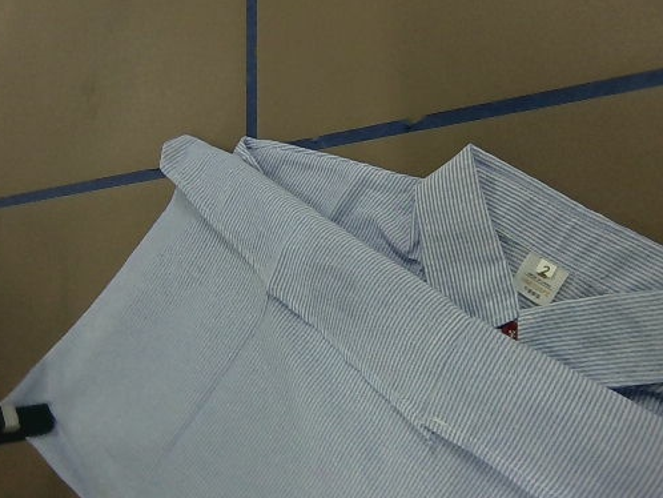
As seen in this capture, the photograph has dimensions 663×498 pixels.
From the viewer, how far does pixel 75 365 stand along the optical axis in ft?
1.612

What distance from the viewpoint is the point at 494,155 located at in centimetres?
36.9

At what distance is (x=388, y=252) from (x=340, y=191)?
0.057 metres

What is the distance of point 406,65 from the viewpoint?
409mm

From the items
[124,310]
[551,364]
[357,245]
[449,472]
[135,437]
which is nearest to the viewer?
[551,364]

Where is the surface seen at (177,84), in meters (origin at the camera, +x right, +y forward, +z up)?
(-0.123, 0.507, 0.132)

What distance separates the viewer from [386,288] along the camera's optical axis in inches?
14.21

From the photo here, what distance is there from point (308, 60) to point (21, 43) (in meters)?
0.335

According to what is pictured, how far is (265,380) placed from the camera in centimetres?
40.1

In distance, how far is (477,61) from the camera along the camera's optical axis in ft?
1.265

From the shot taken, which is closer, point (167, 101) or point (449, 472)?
point (449, 472)

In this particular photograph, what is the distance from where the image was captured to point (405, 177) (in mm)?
384

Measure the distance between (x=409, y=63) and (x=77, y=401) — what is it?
1.150 ft

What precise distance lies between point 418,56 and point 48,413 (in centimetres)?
38.4

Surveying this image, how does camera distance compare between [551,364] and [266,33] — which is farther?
[266,33]

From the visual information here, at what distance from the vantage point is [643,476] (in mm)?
275

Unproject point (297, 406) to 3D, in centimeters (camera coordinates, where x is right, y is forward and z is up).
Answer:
(-2.1, 38.5, -9.9)

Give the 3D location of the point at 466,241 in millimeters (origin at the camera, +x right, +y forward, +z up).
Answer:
(77, 349, 4)

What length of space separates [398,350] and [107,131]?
0.336 m

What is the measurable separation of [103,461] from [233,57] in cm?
31.7

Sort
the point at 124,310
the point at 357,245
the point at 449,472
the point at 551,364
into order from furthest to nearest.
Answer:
the point at 124,310 → the point at 357,245 → the point at 449,472 → the point at 551,364

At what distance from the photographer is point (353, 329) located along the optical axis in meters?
0.371

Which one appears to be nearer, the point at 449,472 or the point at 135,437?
the point at 449,472
